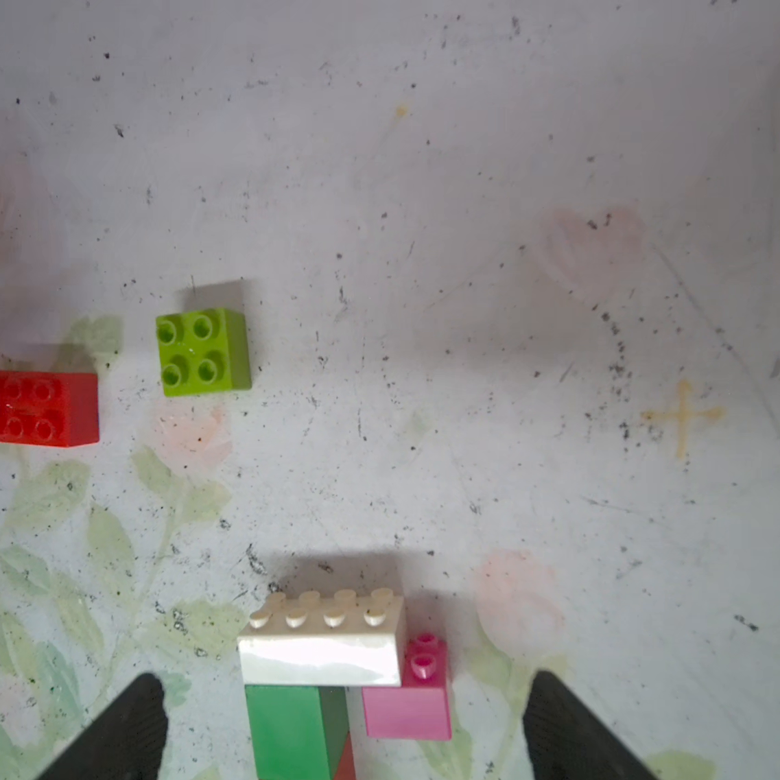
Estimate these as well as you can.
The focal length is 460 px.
If the photo were flipped vertically, which side would the lime lego brick at pixel <202, 338> be on, left or right? Format: JSON
Answer: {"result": "left"}
For a person standing opposite the camera and facing it, which side of the red lego brick at pixel <15, 407> is the lime lego brick at pixel <202, 338> on from their point of view, left or right? Format: JSON
Answer: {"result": "left"}
Should the operator aim the camera further left or right to frame the red lego brick at pixel <15, 407> in the middle? Format: JSON
Answer: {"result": "left"}
